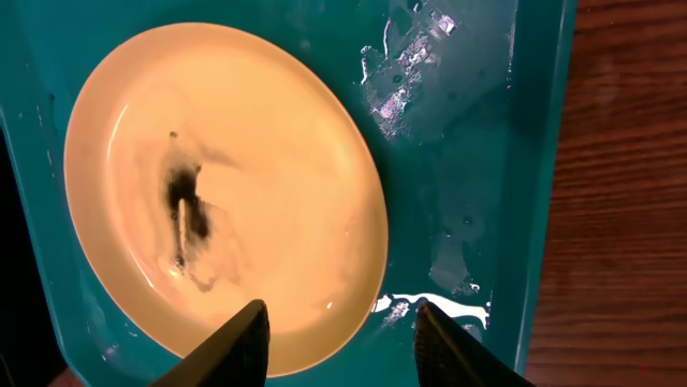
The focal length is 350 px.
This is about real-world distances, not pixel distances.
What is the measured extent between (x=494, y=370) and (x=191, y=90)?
177 mm

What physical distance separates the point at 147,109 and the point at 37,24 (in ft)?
0.277

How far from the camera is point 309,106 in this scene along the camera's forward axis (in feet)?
0.537

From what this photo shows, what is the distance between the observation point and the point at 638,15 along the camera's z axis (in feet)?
0.415

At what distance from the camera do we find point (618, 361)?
159 millimetres

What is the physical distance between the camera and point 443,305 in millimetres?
173

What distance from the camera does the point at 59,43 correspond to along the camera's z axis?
0.195 metres

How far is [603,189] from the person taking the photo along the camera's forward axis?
0.470 ft

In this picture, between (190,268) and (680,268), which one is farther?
(190,268)

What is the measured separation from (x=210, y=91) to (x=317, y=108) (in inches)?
2.24

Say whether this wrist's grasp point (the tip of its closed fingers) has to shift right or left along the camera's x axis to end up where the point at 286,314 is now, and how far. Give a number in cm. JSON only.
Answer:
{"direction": "left", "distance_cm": 3.1}

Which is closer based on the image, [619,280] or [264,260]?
[619,280]

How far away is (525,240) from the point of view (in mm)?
152

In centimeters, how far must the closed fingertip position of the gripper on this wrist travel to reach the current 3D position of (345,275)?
8.6

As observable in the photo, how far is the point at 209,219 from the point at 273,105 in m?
0.076

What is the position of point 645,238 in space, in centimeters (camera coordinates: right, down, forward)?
(12.7, 1.9, 14.4)

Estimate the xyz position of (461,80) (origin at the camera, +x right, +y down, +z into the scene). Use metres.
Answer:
(0.050, -0.047, 0.145)

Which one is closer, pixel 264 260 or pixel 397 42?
pixel 397 42

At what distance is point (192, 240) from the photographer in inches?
7.99

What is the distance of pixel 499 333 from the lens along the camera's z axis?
167 millimetres

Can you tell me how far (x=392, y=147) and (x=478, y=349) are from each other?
107mm

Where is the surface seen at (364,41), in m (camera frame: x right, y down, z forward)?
(0.010, -0.066, 0.152)

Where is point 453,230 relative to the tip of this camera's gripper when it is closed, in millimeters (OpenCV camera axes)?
(53, -17, 67)

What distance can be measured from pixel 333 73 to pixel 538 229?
4.47 inches

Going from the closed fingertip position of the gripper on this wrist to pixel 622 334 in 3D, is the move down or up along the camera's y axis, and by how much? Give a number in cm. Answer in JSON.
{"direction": "down", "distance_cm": 2.9}
